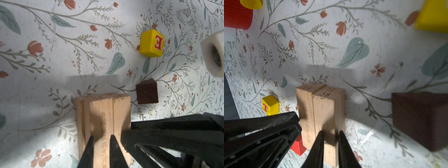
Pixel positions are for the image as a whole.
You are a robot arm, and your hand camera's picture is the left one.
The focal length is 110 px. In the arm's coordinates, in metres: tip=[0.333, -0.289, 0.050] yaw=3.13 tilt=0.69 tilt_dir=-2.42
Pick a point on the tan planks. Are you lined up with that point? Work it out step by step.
Tan planks: at (103, 112)
Where the gripper would land if lowered straight down: (96, 138)
Offset right in the picture ≈ 0.007 m
Offset up in the picture ≈ 0.021 m
Picture right, in the arm's axes = (cos(yaw), sin(yaw)) = (cos(3.13), sin(3.13)) = (-1.000, 0.012)
Picture up, in the arm's axes = (-sin(yaw), cos(yaw)) = (-0.012, -1.000)
Move = offset right × picture right + offset up × picture up = 0.007 × (-1.000, 0.012) + 0.021 × (-0.012, -1.000) = (-0.007, -0.021) m
Goal = tip + move = (0.333, -0.289) + (-0.007, -0.021) = (0.326, -0.310) m
Length of the move = √((-0.007)² + (-0.021)²) = 0.022 m
Lined up (within 0.02 m)? 0.022 ≥ 0.02, so no
